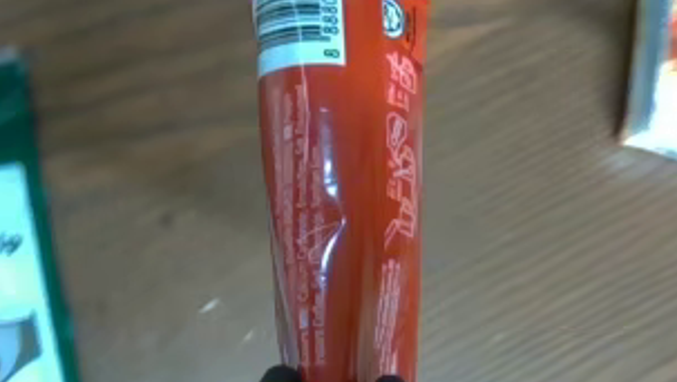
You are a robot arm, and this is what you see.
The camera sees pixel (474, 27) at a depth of 11.8 in.
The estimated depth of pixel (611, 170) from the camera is 11.8 in.
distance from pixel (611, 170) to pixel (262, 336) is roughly 6.2 in
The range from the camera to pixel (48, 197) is 10.3 in.
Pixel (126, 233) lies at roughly 10.5 in from the camera.
